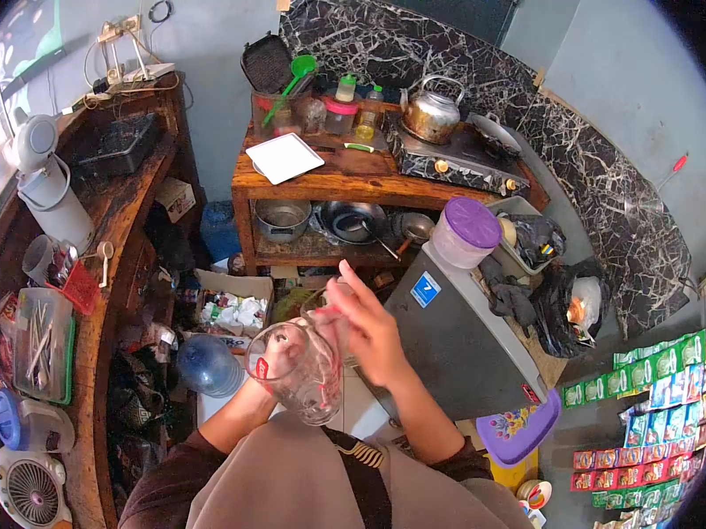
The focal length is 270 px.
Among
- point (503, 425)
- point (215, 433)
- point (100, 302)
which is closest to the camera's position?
point (215, 433)

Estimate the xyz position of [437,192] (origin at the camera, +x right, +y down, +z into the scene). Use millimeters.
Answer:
(334, -281, 1002)

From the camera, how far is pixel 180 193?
110.4 centimetres

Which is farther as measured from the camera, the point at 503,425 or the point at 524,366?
the point at 503,425

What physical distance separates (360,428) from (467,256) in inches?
45.14

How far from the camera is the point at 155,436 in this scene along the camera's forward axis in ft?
2.006

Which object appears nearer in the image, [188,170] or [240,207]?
[240,207]

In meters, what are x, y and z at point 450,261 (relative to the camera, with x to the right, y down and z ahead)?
(0.223, -0.007, 0.595)

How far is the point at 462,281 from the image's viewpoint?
60.8 centimetres

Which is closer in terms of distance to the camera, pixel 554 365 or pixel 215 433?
pixel 215 433

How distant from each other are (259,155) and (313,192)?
222mm

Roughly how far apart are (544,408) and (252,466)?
1.125 m

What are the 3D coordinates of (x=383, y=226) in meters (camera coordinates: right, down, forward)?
(0.153, -0.190, 1.349)

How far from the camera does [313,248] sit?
1275mm

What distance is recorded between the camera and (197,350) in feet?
3.187

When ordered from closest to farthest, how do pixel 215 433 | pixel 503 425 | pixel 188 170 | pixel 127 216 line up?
pixel 215 433
pixel 127 216
pixel 503 425
pixel 188 170

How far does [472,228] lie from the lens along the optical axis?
1.759 feet

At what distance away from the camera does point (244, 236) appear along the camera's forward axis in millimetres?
1025

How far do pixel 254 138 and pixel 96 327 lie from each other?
34.71 inches

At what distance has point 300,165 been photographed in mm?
821

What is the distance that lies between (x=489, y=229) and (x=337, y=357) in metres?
0.455

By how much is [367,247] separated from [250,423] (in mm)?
1057

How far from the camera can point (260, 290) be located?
1.463 meters
